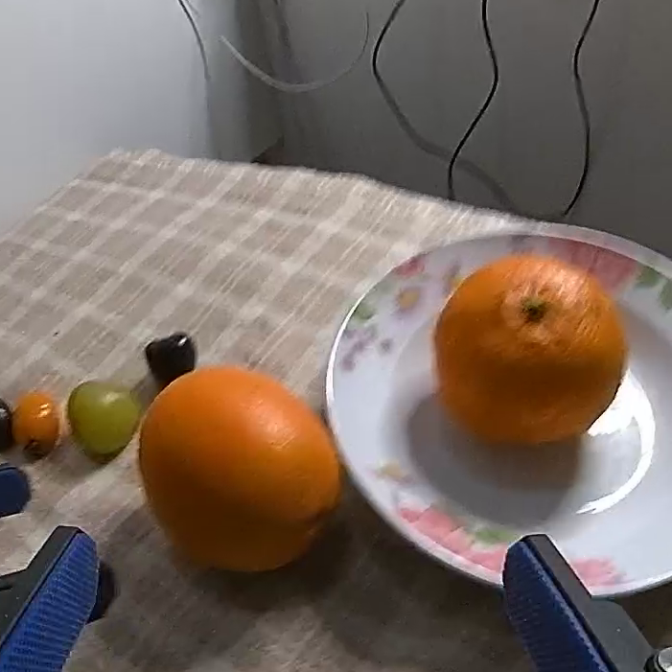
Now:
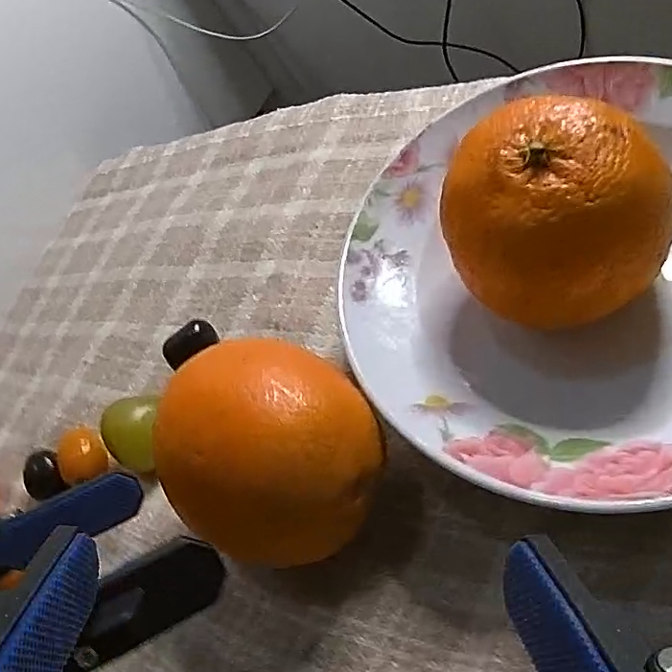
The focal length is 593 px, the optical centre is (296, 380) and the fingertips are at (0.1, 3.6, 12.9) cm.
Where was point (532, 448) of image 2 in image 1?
[461, 527]
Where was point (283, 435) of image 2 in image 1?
[271, 461]
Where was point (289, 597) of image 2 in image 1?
[215, 597]
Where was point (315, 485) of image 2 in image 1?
[285, 509]
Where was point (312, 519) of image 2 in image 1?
[272, 535]
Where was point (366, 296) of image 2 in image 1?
[352, 368]
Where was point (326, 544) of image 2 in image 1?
[271, 559]
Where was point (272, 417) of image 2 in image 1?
[267, 444]
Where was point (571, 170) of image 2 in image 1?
[556, 330]
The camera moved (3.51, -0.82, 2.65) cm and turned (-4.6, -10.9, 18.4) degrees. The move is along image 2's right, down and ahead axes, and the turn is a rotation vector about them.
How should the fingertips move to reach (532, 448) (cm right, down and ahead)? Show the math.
Same point in image 1: (461, 527)
Lens distortion: large, but it mostly cancels out here
Corrected for the turn = (461, 527) rotated by (4.6, 10.9, -18.4) degrees = (620, 406)
Parallax in x = 620 - 532 = 88 px
Pixels from centre = 620 - 296 = 324 px
Depth = (focal length × move right - pixels from centre × move ahead) / parallax = (593 × 3.51 - 324 × 2.65) / 88 = (2081.43 - 858.6) / 88 = 1222.83 / 88 = 13.9 cm
Right of the camera ≈ 5.9 cm
Down from the camera ≈ 1.7 cm
From the fingertips = (right, down, depth) - fingertips = (5.9, 1.7, 13.9) - (0.1, 3.6, 12.9) = (5.8, -1.9, 1.0) cm
Would the fingertips close on that exact spot? no
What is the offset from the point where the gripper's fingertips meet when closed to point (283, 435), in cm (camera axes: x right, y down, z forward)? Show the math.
Same point in image 1: (271, 461)
Lens distortion: small
Corrected for the turn = (271, 461) rotated by (4.6, 10.9, -18.4) degrees = (402, 400)
Parallax in x = 402 - 283 = 119 px
Pixels from centre = 402 - 296 = 106 px
Depth = (focal length × move right - pixels from centre × move ahead) / parallax = (593 × 3.51 - 106 × 2.65) / 119 = (2081.43 - 280.9) / 119 = 1800.53 / 119 = 15.1 cm
Right of the camera = (x - centre x) × depth / focal length = (283 - 296) × 15.1 / 593 = -0.3 cm
Down from the camera = (y - centre y) × depth / focal length = (435 - 380) × 15.1 / 593 = 1.4 cm
From the fingertips = (right, down, depth) - fingertips = (-0.3, 1.4, 15.1) - (0.1, 3.6, 12.9) = (-0.4, -2.2, 2.2) cm
Would the fingertips close on that exact spot? no
